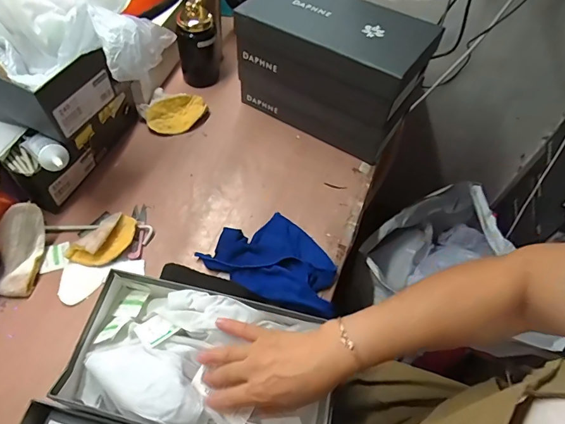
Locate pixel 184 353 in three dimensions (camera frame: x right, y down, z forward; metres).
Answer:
(-0.114, 0.164, 0.451)

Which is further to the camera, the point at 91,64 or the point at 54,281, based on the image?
the point at 54,281

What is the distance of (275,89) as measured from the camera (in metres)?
0.709

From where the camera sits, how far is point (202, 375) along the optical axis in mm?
448

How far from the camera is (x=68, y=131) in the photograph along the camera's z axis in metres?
0.524

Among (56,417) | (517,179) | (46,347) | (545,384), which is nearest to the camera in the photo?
(545,384)

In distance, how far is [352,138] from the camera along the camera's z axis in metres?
0.699

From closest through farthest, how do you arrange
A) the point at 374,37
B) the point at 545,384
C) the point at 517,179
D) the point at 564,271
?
the point at 545,384 < the point at 564,271 < the point at 374,37 < the point at 517,179

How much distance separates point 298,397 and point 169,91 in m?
0.652

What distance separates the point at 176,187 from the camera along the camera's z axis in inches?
26.58

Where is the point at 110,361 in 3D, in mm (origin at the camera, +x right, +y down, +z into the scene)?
(-192, 167, 428)

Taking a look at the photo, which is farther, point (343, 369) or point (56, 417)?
point (56, 417)

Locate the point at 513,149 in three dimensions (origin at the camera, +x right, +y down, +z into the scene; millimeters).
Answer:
(582, -160, 1046)

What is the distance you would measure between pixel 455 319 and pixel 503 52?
69.1 centimetres

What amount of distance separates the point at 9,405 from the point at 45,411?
0.062 meters

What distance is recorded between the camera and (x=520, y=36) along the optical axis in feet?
2.679

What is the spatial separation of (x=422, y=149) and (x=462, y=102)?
0.159 metres

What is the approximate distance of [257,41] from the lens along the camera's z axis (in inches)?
25.60

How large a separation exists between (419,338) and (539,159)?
0.823 m

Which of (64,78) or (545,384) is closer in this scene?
(545,384)

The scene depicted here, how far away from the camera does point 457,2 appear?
76.5 centimetres

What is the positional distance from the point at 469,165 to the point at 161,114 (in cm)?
81.7

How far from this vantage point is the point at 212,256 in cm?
60.0
